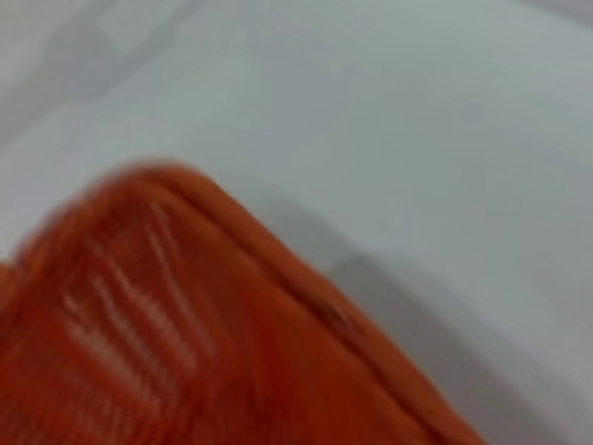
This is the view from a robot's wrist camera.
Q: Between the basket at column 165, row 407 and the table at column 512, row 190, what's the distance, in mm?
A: 158 millimetres.
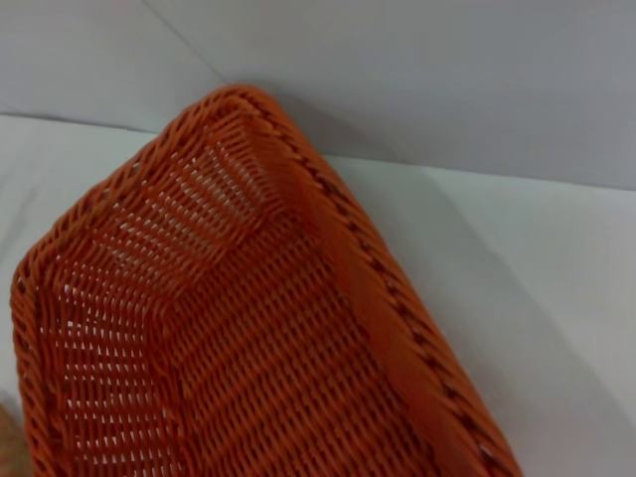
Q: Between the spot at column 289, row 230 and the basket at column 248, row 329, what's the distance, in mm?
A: 68 millimetres.
